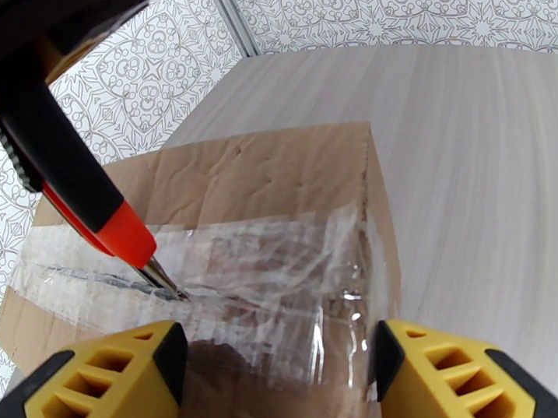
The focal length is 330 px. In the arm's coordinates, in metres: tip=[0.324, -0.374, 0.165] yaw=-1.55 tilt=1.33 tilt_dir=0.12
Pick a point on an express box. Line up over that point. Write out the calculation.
Express box: pixel (256, 180)
Spot straight below the gripper: (279, 341)
Gap right in the picture: about -0.003 m
Gap up in the picture: about 0.059 m
Picture right, in the arm's axes = (cos(yaw), sin(yaw)) = (cos(-1.55), sin(-1.55)) = (0.021, -1.000)
Picture up, in the arm's axes = (-sin(yaw), cos(yaw)) = (1.000, 0.021)
Move = gap right * picture right + gap up * picture up = -0.003 * (0.021, -1.000) + 0.059 * (1.000, 0.021) = (0.059, 0.004) m
Target = tip + move = (0.324, -0.374) + (0.059, 0.004) = (0.383, -0.370) m
Length of the move = sqrt(0.059^2 + 0.004^2) = 0.059 m
Lined up before the move (within 0.02 m)? 0.059 >= 0.02, so no
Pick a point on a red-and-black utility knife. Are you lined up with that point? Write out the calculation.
Red-and-black utility knife: pixel (76, 180)
Spot straight below the gripper: (279, 341)
Gap right in the picture: about -0.028 m
Gap up in the picture: about 0.017 m
Picture right, in the arm's axes = (cos(yaw), sin(yaw)) = (cos(-1.55), sin(-1.55)) = (0.021, -1.000)
Picture up, in the arm's axes = (-sin(yaw), cos(yaw)) = (1.000, 0.021)
Move = gap right * picture right + gap up * picture up = -0.028 * (0.021, -1.000) + 0.017 * (1.000, 0.021) = (0.016, 0.028) m
Target = tip + move = (0.324, -0.374) + (0.016, 0.028) = (0.340, -0.346) m
Length of the move = sqrt(0.016^2 + 0.028^2) = 0.032 m
Lined up (within 0.02 m)? 0.032 >= 0.02, so no
